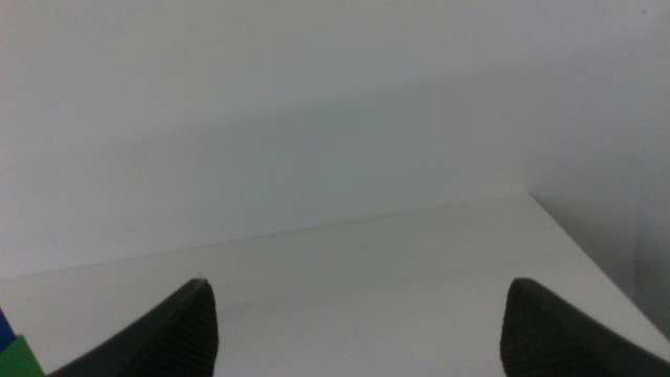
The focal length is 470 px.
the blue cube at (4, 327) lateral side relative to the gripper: left
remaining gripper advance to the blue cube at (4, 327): 177 mm
